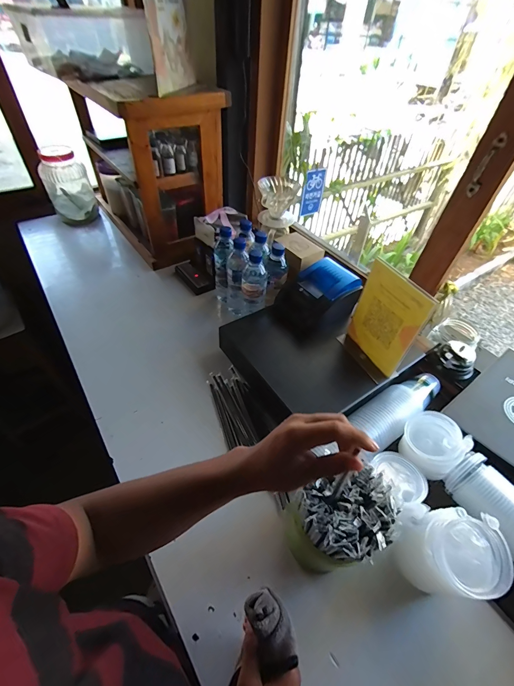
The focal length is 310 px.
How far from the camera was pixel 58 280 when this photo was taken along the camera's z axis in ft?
3.004

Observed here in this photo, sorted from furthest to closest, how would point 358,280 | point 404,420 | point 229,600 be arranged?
point 358,280 > point 404,420 > point 229,600

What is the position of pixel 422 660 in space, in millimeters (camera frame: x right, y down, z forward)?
(242, 464, 448)

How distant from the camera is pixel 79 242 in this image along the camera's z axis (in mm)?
1125

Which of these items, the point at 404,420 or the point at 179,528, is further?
the point at 404,420

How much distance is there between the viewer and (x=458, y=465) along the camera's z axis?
550 millimetres

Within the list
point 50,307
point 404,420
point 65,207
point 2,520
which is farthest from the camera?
point 65,207

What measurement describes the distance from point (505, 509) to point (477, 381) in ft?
0.938

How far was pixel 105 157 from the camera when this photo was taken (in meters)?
1.027

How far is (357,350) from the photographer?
2.353 feet

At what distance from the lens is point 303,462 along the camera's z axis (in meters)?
0.313

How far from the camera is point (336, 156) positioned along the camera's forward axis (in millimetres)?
1986

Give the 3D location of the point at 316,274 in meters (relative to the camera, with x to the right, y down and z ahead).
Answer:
(0.147, -0.168, 0.751)

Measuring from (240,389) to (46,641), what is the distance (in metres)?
0.494

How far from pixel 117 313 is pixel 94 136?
70.9 centimetres

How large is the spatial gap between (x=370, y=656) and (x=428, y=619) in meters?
0.106

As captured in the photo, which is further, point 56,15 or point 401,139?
point 401,139

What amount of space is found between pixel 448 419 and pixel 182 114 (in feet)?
3.080

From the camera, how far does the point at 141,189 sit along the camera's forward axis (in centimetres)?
84.5

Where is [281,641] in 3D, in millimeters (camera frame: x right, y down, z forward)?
(29, 346, 355)

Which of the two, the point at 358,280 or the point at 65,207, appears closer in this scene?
the point at 358,280

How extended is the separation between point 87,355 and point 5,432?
898 millimetres

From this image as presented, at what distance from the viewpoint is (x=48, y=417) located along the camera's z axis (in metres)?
1.364
